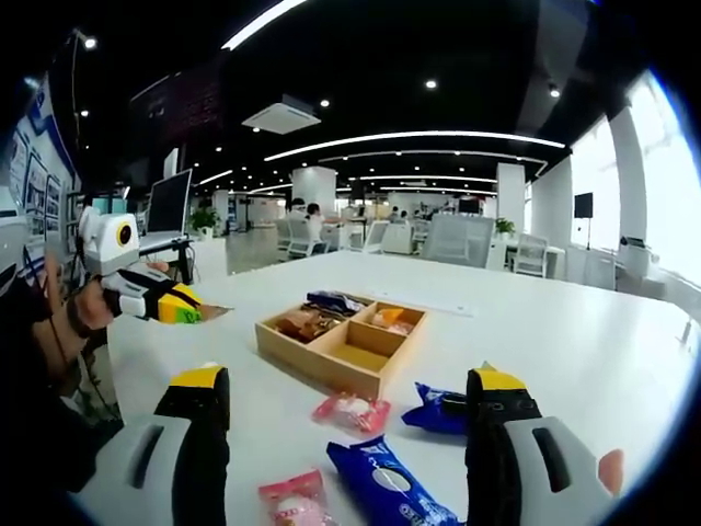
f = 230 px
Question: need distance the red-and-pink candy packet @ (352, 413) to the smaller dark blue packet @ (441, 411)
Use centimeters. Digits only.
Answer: 8.7

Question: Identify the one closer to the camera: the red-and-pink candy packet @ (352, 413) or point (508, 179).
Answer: red-and-pink candy packet @ (352, 413)

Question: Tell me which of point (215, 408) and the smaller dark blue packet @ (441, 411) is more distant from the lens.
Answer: smaller dark blue packet @ (441, 411)

